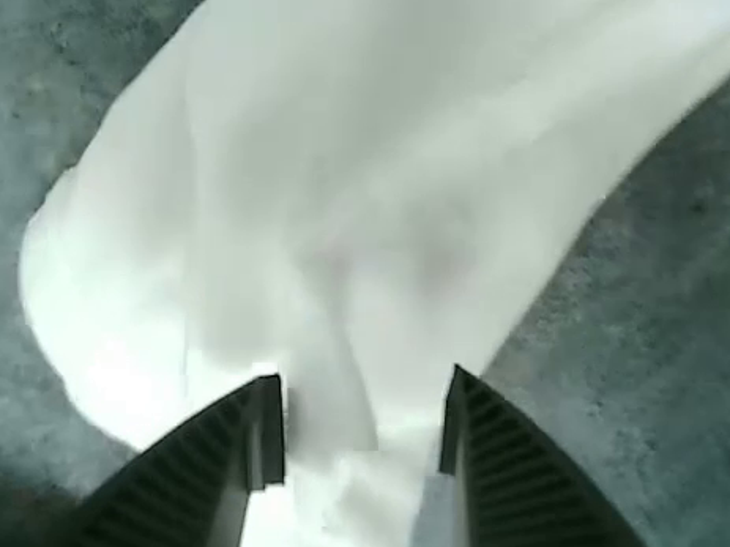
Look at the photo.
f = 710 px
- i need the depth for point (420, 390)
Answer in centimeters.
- I'd say 16.1 cm.
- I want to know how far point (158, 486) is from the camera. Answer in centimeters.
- The depth is 9.7 cm.
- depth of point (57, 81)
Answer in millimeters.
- Close to 149 mm.
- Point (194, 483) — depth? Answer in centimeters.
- Its depth is about 9.9 cm.
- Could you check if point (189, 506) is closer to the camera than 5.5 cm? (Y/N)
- N.
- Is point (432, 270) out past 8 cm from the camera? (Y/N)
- Y.
